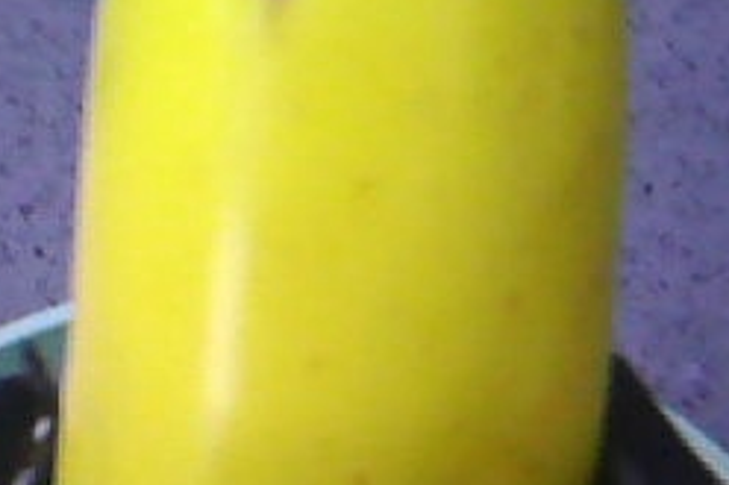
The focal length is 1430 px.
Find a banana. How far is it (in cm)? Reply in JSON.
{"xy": [357, 101], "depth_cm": 7.8}
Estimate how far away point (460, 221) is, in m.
0.079
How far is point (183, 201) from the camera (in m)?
0.081
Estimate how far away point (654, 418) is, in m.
0.095
